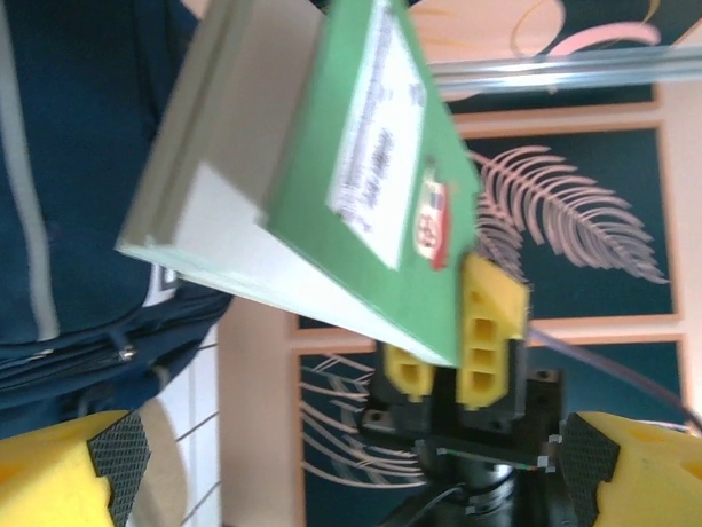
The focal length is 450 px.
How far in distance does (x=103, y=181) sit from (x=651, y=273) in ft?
2.581

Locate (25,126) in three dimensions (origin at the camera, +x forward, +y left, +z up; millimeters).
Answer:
(203, 148, 62)

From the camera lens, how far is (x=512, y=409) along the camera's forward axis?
0.629ft

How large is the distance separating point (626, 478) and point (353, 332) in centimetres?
67.8

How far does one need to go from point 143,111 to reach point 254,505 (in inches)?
25.83

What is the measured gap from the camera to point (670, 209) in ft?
2.413

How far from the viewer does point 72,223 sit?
0.225 m

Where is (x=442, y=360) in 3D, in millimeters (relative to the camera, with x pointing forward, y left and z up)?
(189, -38, -40)

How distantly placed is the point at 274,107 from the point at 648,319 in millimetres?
792

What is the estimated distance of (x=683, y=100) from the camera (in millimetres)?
747

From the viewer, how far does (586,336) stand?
2.384 feet

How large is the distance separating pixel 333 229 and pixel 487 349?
121 mm

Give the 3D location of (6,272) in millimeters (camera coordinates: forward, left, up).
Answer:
(190, 147, -4)

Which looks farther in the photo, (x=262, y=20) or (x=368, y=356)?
(x=368, y=356)

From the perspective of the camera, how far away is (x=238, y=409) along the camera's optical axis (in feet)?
2.402

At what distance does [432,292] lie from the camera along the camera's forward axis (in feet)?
0.533

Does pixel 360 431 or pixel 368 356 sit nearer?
pixel 360 431

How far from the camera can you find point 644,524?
70 millimetres

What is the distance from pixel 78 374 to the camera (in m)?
0.253

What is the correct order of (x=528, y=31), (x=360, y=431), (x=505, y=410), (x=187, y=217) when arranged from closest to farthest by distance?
1. (x=187, y=217)
2. (x=505, y=410)
3. (x=360, y=431)
4. (x=528, y=31)

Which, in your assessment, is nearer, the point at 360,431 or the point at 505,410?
the point at 505,410

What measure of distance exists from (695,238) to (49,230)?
869 mm

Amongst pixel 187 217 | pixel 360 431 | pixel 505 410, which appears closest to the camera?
pixel 187 217
